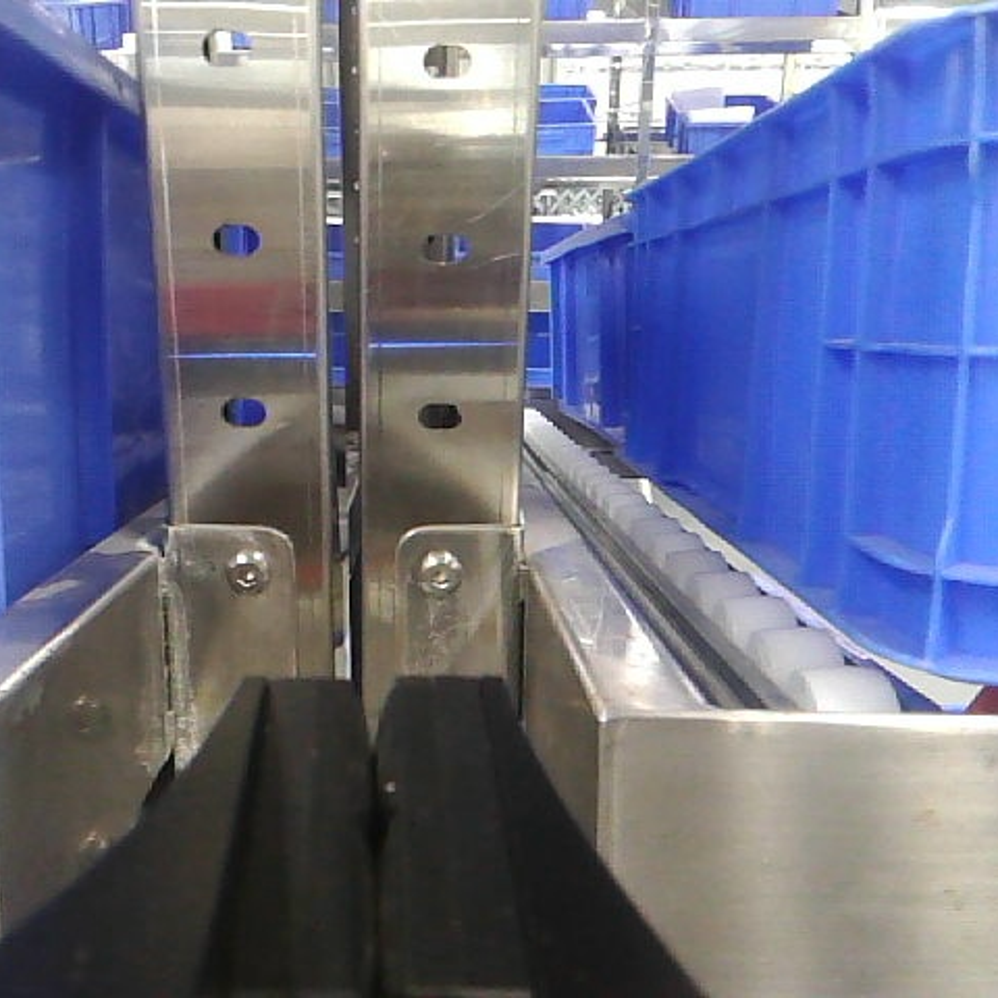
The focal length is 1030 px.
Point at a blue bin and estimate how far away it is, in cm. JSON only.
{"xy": [838, 337], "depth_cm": 29.5}
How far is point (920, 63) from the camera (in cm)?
23.6
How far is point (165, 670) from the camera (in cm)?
30.6
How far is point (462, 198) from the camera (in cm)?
26.8
